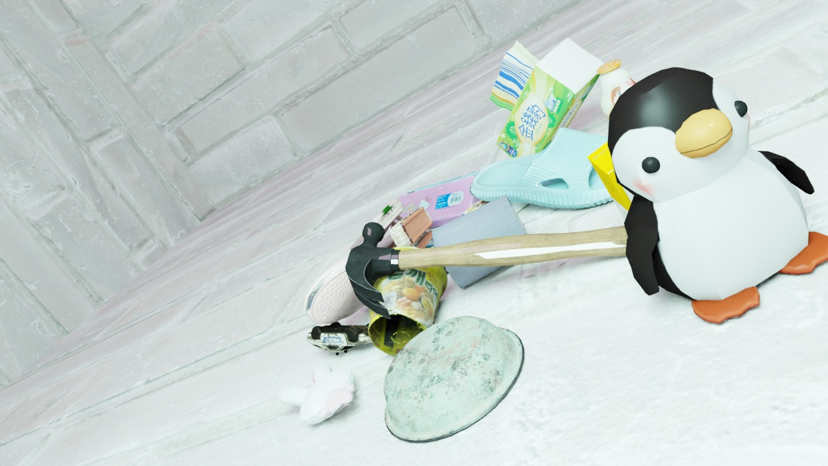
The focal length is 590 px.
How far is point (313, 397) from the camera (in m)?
0.656
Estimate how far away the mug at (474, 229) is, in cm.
76.4
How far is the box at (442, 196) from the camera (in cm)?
104.9
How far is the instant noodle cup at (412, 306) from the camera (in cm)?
71.0
